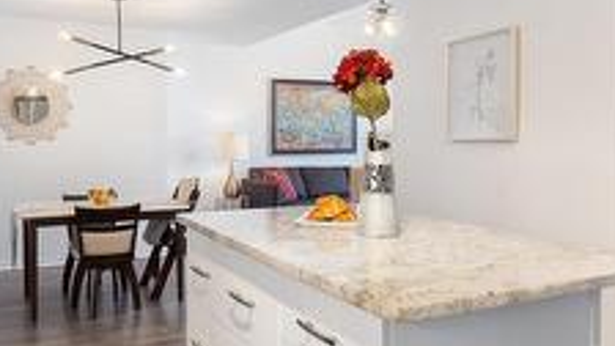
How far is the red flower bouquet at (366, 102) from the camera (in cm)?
170.7
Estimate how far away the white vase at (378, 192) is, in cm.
161.6
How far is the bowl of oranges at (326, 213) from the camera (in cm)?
187.4
